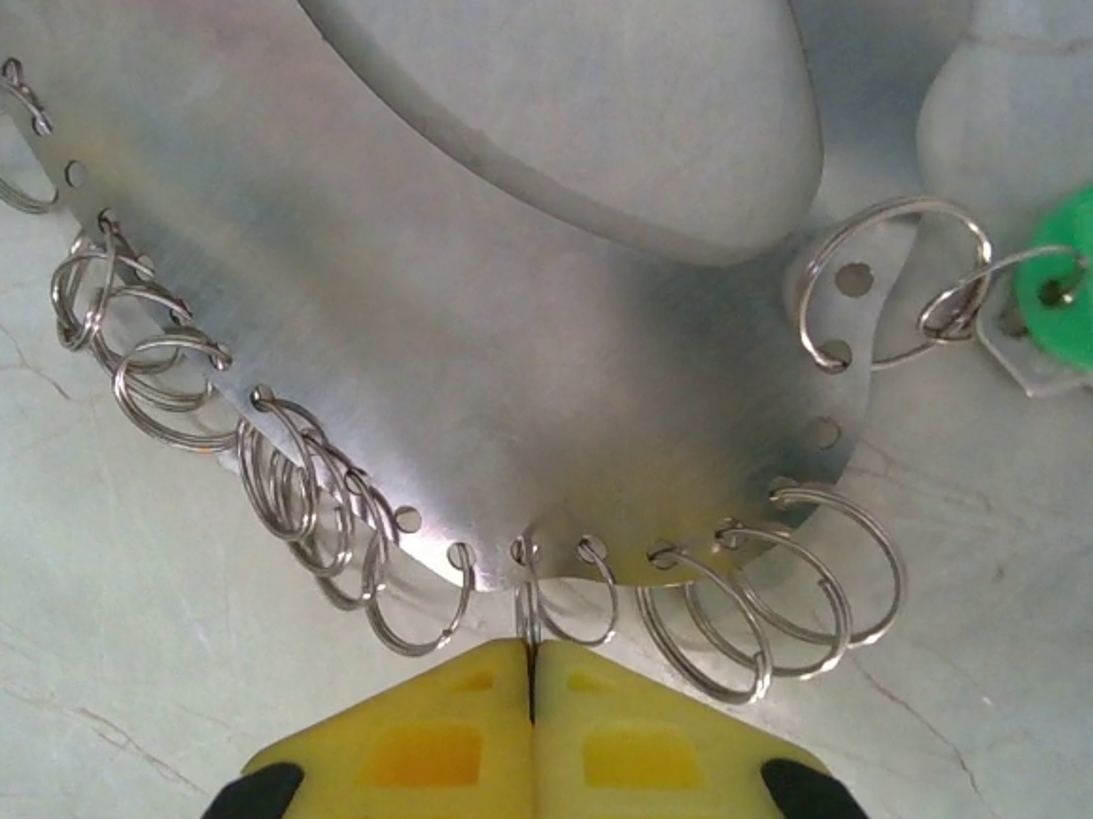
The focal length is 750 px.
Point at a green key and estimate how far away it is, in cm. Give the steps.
Location: (1076, 311)
Endpoints: (1074, 197), (1074, 364)
Span in the image = 364 - 197 = 167 px
True span ≈ 1.9 cm
Depth = focal length · true span / span in the image = 750 · 1.9 / 167 = 8.5 cm
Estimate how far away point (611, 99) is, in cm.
9.9
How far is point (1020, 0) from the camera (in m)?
0.085
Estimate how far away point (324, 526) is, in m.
0.120
